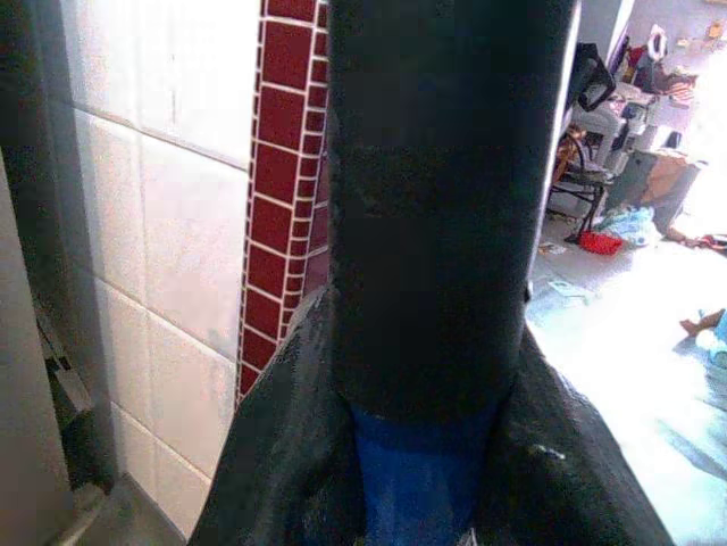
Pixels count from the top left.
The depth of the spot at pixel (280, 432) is six centimetres.
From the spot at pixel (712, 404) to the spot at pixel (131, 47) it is one hundred sixty-six centimetres.
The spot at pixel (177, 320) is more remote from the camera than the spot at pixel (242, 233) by eleven centimetres.
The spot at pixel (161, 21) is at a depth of forty-one centimetres.
